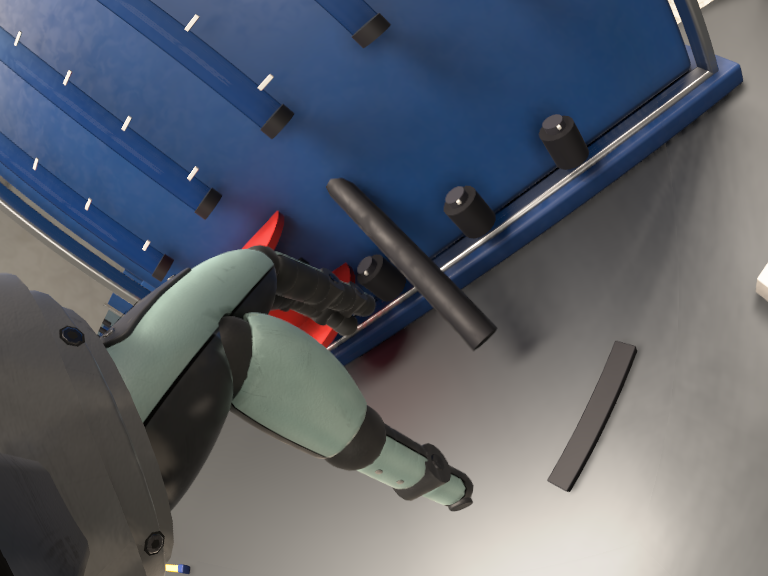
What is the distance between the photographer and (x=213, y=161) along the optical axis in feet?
2.00

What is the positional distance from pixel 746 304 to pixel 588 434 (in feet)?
0.96

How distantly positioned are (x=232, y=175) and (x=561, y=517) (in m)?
0.76

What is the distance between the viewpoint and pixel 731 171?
1.403ft

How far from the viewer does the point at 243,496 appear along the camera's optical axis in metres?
0.91

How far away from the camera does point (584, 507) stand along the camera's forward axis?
382 mm

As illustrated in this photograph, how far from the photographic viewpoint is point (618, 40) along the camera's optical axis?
490 mm

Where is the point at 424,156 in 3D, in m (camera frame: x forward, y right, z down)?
(0.645, 0.073, -0.237)

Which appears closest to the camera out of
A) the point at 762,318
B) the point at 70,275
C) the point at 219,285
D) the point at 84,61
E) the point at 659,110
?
the point at 219,285

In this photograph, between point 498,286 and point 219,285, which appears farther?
point 498,286

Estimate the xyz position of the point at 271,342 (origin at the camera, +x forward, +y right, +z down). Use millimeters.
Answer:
(76, -24, 11)

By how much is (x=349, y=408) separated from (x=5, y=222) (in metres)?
6.54

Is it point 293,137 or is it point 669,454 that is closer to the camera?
point 669,454

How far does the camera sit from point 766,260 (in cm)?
33.7

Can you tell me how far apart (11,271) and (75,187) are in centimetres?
518.5

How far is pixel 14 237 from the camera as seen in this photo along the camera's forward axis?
3.50 meters

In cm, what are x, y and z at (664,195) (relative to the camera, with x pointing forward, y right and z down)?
(52.1, 49.6, -16.4)

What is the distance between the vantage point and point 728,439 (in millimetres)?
290

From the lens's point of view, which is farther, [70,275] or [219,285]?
[70,275]

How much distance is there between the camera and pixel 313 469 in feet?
2.58

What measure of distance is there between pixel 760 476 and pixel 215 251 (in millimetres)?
984

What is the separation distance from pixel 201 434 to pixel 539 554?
0.52m

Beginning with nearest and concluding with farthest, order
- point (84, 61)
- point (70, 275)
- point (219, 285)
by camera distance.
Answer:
point (219, 285), point (84, 61), point (70, 275)
